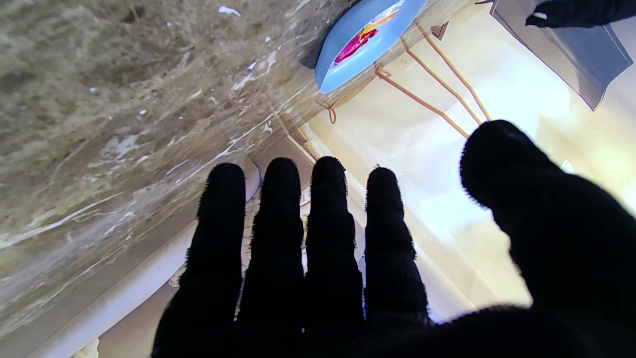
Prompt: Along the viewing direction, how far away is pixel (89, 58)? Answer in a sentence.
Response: The depth of pixel (89, 58) is 4.2 inches.

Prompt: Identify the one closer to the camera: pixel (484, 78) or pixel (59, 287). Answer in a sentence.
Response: In the depth comparison of pixel (484, 78) and pixel (59, 287), the closer one is pixel (59, 287).

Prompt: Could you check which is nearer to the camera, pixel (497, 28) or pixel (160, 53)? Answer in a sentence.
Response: Depth-wise, of pixel (497, 28) and pixel (160, 53), the nearer is pixel (160, 53).

